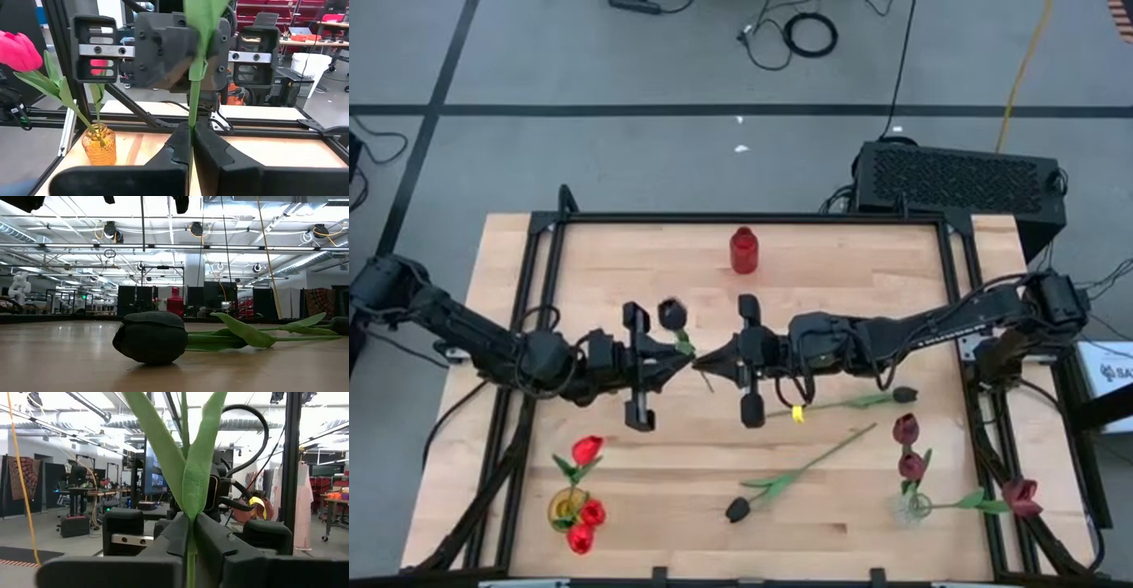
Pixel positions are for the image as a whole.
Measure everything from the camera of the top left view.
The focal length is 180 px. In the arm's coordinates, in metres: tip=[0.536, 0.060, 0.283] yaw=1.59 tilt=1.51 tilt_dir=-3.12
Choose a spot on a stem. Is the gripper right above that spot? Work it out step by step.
Stem: at (194, 103)
Where the gripper would land: (192, 128)
Error right in the picture ≈ 0.000 m
Error up in the picture ≈ -0.002 m
Picture right, in the arm's axes = (cos(yaw), sin(yaw)) = (cos(1.59), sin(1.59)) = (-0.019, 1.000)
Picture up, in the arm's axes = (-sin(yaw), cos(yaw)) = (-1.000, -0.019)
Move = error right × picture right + error up × picture up = 0.000 × (-0.019, 1.000) + (-0.002) × (-1.000, -0.019) = (0.002, 0.000) m
New position = tip + move = (0.536, 0.060) + (0.002, 0.000) = (0.538, 0.060) m
Length of the move = √(0.002² + 0.000²) = 0.002 m
Lined up (within 0.02 m)? 0.002 < 0.02, so yes
